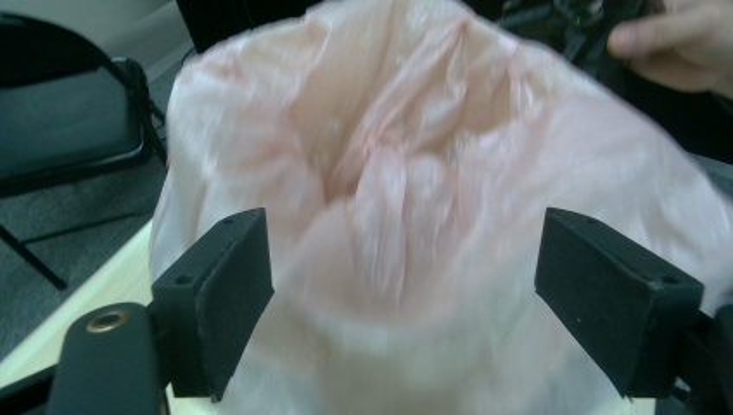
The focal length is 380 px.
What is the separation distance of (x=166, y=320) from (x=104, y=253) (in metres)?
1.35

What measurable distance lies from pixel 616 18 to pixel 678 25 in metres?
0.04

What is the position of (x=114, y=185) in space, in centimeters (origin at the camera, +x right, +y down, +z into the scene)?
(-88.5, -7.4, 131.2)

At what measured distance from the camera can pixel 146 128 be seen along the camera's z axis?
2.977ft

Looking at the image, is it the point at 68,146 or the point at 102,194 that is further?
the point at 102,194

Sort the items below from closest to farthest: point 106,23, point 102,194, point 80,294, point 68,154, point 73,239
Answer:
1. point 80,294
2. point 68,154
3. point 73,239
4. point 102,194
5. point 106,23

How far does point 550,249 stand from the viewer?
0.306ft

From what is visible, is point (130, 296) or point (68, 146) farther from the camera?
point (68, 146)

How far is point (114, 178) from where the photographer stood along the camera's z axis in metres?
1.33

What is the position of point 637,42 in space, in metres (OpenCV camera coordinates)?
(0.172, -0.104, 0.235)

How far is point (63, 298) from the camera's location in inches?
42.32

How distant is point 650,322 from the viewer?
0.06 metres

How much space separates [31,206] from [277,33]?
151.2cm

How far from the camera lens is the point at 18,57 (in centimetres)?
63.5

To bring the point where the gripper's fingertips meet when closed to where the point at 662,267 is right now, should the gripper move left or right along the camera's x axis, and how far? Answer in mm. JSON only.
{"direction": "right", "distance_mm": 44}

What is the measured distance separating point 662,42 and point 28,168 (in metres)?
1.10

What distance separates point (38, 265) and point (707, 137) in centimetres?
216.0

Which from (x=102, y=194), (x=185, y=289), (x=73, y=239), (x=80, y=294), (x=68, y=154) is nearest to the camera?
(x=185, y=289)

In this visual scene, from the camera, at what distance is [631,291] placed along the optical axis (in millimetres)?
67

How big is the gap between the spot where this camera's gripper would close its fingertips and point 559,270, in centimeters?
4.3

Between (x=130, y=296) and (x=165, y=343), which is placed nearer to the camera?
(x=165, y=343)

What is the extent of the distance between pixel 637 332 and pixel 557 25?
0.28 metres

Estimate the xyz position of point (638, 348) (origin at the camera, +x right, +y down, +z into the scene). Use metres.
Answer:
(0.049, 0.025, 0.066)

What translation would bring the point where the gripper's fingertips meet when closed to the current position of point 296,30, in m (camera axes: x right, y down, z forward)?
(-0.049, -0.103, 0.092)

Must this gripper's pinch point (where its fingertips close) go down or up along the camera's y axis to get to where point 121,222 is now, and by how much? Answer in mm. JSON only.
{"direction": "down", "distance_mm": 44}

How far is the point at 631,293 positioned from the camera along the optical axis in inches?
2.65

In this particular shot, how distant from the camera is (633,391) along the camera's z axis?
0.225 ft
